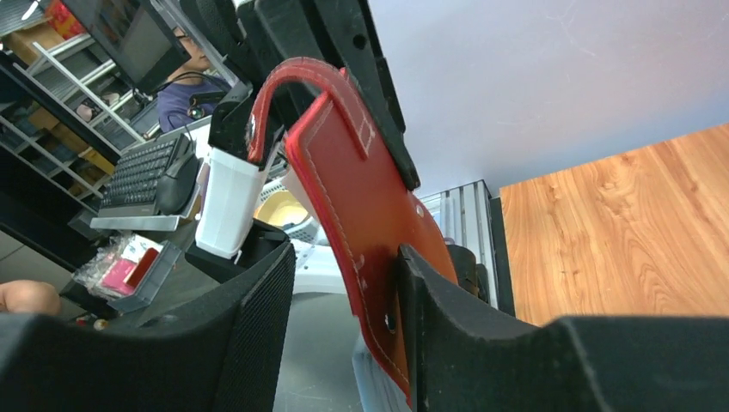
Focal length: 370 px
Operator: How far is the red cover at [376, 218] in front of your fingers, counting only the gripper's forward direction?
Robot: The red cover at [376, 218]: 0.006 metres.
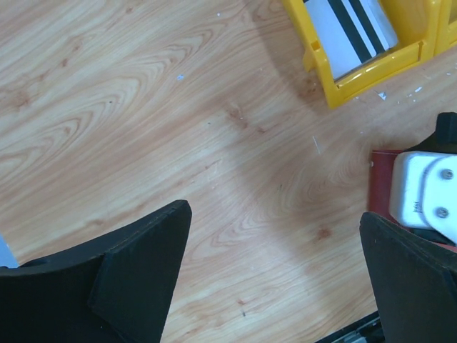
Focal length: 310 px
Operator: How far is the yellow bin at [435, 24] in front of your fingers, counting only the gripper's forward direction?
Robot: The yellow bin at [435, 24]: 0.211 metres.
